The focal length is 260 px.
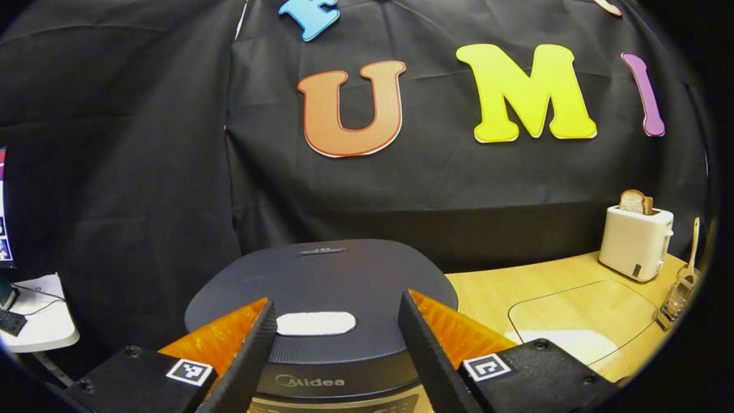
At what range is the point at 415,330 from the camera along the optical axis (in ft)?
0.378

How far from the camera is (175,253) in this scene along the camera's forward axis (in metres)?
0.588

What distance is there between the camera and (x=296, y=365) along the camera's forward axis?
0.104m

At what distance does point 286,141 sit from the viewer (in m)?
0.667

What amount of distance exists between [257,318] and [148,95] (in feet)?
2.733

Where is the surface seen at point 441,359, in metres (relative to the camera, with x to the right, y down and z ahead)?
(0.032, 0.069, 0.083)

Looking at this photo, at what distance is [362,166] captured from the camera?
618mm

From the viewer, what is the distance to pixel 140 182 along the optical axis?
0.509 m

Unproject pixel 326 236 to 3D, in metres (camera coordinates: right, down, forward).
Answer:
(-0.105, 0.090, 0.670)

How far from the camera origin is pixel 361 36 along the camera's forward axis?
0.607 meters

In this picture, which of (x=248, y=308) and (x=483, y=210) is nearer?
(x=248, y=308)

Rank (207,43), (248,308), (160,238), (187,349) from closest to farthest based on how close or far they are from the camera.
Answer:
(187,349) < (248,308) < (160,238) < (207,43)

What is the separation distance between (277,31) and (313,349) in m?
1.044

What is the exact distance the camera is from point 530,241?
21.05 inches

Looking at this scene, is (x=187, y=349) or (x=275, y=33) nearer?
(x=187, y=349)

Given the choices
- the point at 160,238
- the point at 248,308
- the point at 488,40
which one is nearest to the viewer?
the point at 248,308

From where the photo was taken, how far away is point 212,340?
3.44 inches

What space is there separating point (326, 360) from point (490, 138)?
57.8cm

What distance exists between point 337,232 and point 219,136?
51.6 cm

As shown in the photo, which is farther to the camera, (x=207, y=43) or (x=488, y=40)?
(x=207, y=43)

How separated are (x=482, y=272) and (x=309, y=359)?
0.558 m

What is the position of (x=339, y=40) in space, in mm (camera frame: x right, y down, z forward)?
(-70, -577, 632)

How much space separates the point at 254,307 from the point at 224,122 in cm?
79.8
